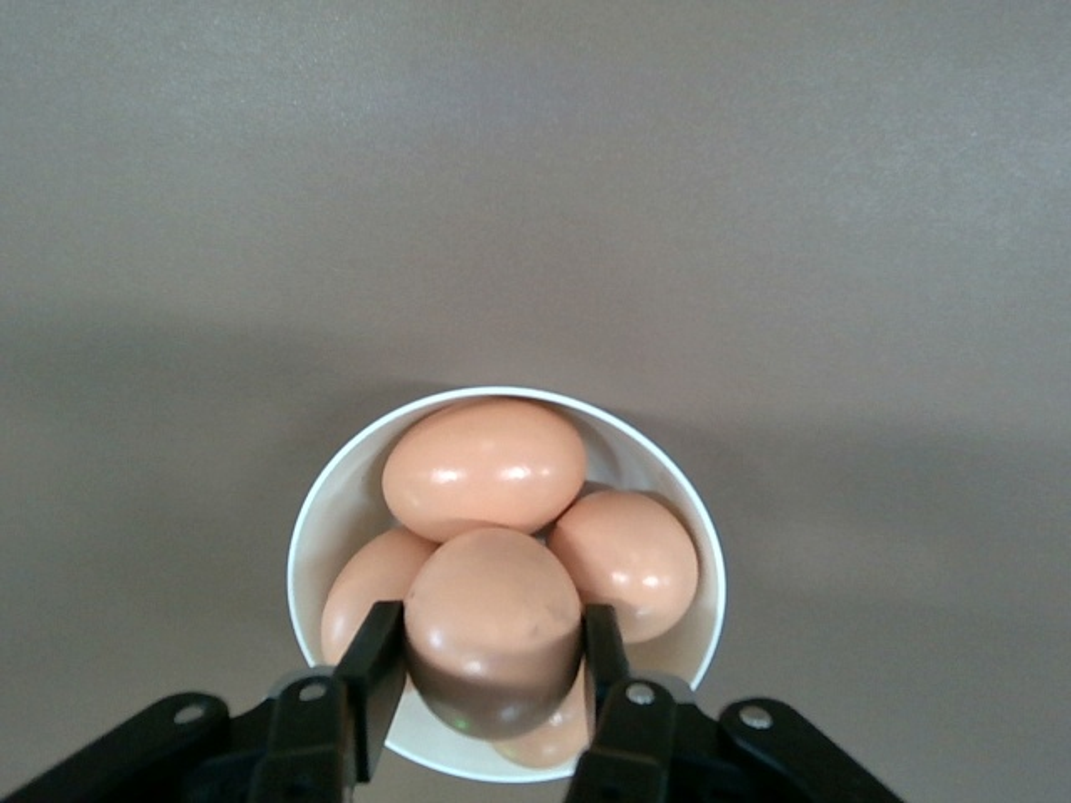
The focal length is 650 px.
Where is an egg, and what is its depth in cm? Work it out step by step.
Pixel: (499, 460)
Edges: (383, 478), (584, 456)
Apparent span = √((584 - 383)² + (478 - 456)²) = 202 px
True span ≈ 5.8 cm
Depth = focal length × true span / apparent span = 650 × 5.8 / 202 = 18.7 cm
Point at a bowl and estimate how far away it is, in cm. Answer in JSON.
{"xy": [343, 514], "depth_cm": 19.2}
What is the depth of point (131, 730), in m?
0.105
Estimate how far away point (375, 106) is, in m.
0.194
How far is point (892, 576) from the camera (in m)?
0.223
